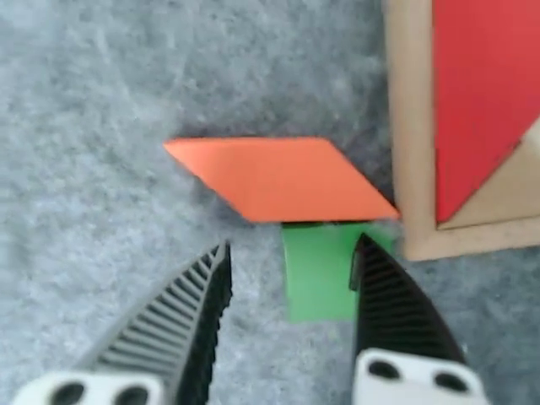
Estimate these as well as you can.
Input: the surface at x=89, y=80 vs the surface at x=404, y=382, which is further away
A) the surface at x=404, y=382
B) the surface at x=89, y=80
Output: B
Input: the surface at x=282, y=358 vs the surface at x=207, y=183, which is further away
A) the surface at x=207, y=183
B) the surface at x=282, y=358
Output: B
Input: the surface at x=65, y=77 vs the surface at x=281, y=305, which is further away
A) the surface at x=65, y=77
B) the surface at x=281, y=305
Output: B
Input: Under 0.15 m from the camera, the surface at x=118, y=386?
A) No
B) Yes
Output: B
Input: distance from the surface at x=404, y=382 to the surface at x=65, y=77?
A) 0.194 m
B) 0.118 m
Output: B
